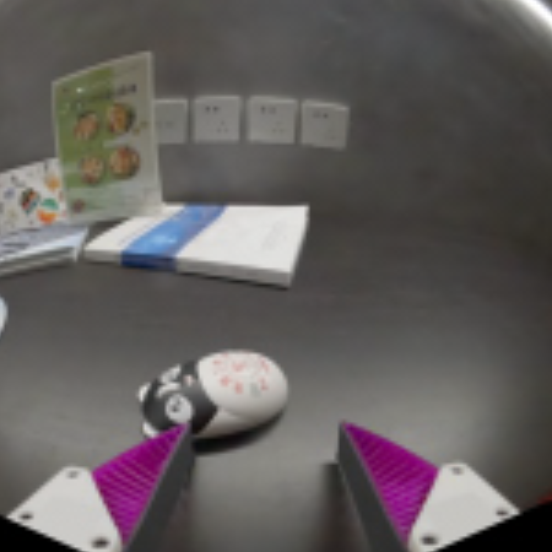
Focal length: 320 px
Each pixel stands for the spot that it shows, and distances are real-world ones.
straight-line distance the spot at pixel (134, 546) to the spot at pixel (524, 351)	0.401m
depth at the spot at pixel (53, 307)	0.307m
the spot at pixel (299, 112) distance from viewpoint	0.559m
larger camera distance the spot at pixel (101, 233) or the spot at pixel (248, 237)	the spot at pixel (101, 233)
